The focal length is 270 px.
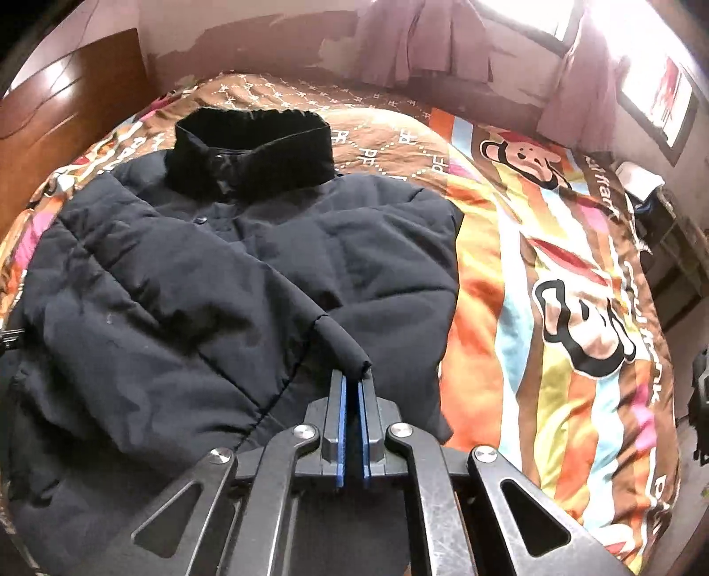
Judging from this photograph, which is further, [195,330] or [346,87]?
[346,87]

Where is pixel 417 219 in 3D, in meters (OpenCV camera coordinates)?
(0.058, -0.077, 0.218)

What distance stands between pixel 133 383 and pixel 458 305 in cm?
25.0

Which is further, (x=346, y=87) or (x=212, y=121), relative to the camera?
(x=346, y=87)

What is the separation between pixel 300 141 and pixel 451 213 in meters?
0.184

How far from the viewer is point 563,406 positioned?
26.8 centimetres

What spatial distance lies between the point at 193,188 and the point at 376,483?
37.0 centimetres

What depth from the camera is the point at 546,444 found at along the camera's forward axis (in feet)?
0.795

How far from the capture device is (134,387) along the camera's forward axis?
10.6 cm

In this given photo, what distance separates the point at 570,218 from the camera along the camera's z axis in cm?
50.2

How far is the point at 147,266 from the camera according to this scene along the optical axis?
0.146 m

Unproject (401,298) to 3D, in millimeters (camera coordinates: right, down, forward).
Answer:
(33, -7, 169)

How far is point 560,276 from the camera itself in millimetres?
356

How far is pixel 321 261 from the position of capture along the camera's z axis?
0.193 m

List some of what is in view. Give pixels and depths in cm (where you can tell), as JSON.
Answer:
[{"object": "colourful cartoon bedspread", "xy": [554, 288], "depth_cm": 33.0}, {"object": "bright window", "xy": [656, 98]}, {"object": "jacket", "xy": [177, 310], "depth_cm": 13.5}, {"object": "wooden headboard", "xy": [67, 102]}]

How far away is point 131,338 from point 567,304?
0.505m

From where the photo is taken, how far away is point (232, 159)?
0.950ft

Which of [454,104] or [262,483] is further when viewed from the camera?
[454,104]
